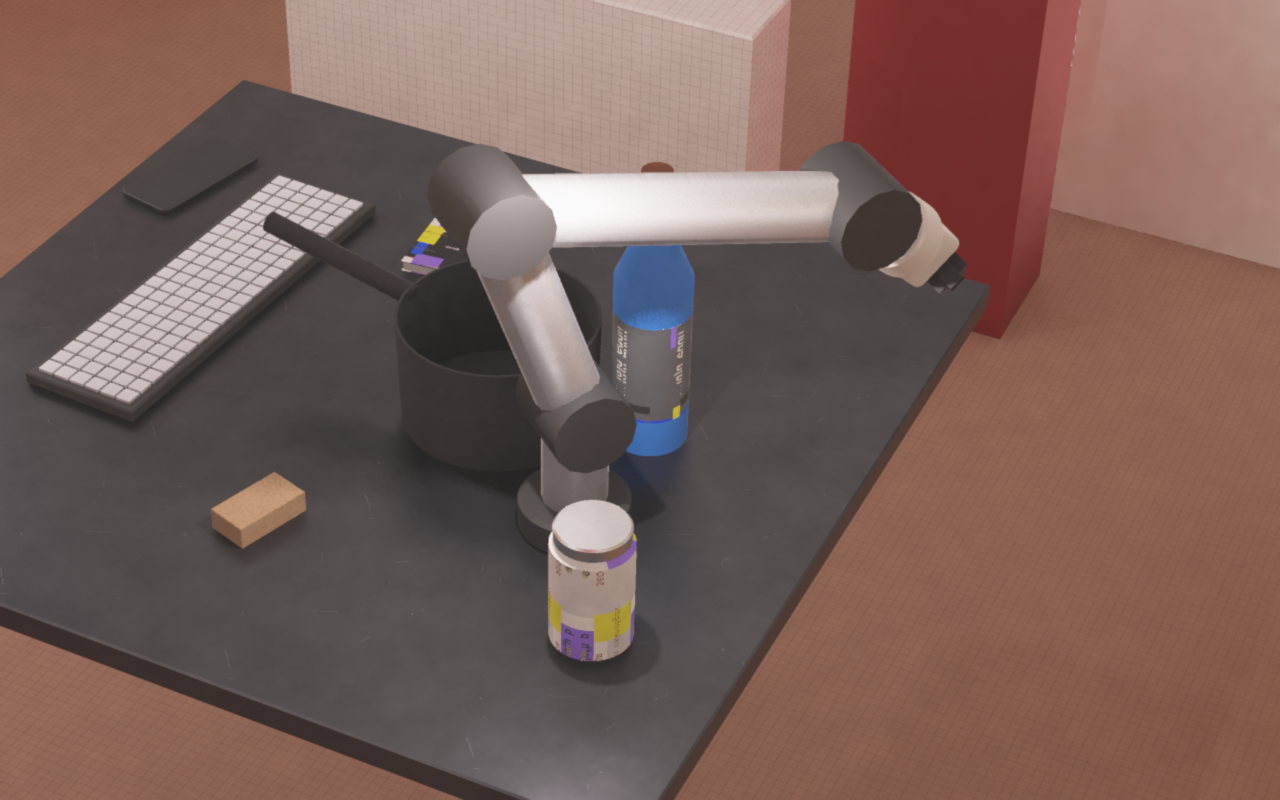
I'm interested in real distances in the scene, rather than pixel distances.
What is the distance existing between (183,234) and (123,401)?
1.047ft

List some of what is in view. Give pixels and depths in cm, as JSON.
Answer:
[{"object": "jar", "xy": [592, 580], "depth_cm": 208.3}, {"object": "box", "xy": [258, 510], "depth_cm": 226.3}]

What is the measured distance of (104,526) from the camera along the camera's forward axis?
7.466 ft

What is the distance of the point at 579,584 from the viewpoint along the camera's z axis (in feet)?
6.849

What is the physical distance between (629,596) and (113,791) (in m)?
1.201

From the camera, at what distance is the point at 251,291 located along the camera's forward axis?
100.53 inches

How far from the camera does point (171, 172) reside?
274.9cm

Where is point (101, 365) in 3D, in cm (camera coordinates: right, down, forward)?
(-53.6, -3.4, 244.5)

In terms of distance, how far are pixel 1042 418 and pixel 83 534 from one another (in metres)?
1.854

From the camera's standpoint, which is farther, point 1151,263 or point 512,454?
point 1151,263

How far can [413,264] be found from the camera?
2.610 metres

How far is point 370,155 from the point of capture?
9.199 feet

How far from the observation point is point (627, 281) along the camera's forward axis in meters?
2.272

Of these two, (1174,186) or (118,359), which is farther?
(1174,186)

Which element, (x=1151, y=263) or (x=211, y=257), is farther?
(x=1151, y=263)

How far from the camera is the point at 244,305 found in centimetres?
253.7

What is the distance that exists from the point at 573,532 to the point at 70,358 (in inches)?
25.59

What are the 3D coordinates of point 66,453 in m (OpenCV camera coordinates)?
(-0.551, 0.051, 2.360)
